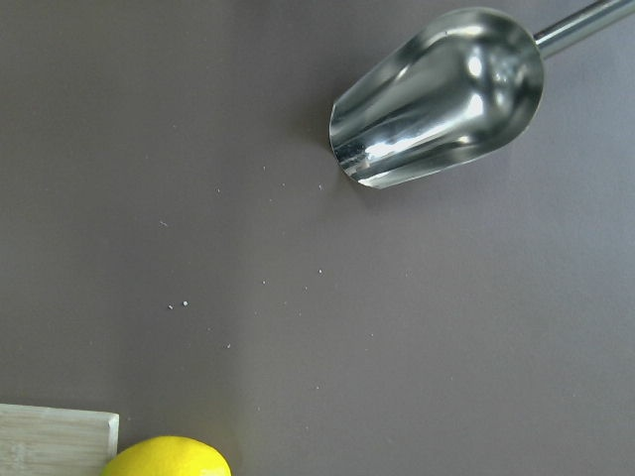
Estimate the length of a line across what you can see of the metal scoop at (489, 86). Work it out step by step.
Actual span ≈ 9.6 cm
Opposite edges: (437, 19), (523, 129)
Span in the image = √((523 - 437)² + (129 - 19)²) = 140 px
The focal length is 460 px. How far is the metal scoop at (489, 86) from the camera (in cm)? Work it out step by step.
Distance from the camera = focal length × actual span / span in the image = 460 × 9.6 / 140 = 31.5 cm
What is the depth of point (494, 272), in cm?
35.4
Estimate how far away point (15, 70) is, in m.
0.335
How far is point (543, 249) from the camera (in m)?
0.356
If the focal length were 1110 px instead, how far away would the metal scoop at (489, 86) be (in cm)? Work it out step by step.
Distance from the camera = focal length × actual span / span in the image = 1110 × 9.6 / 140 = 76.1 cm
